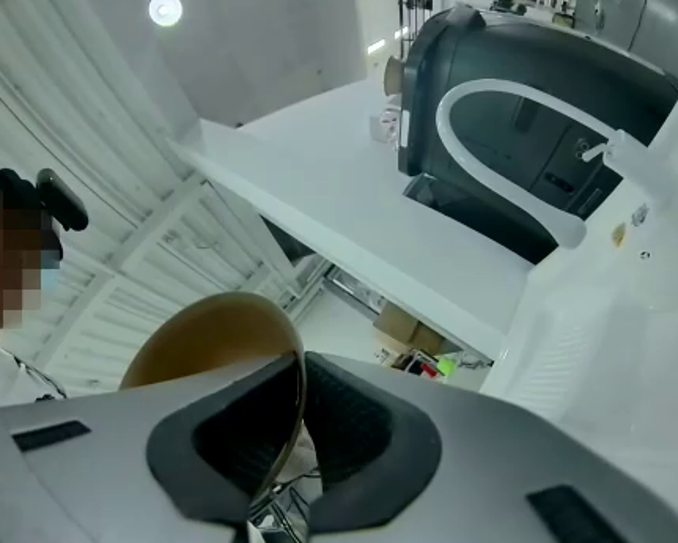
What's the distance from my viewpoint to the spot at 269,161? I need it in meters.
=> 0.896 meters
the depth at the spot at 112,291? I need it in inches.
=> 59.5 inches
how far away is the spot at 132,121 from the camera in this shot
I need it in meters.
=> 1.025 meters
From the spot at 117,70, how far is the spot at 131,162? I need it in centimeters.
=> 65.2 centimeters
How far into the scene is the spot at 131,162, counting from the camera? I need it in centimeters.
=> 117.6 centimeters
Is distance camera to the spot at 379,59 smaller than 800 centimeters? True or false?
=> True
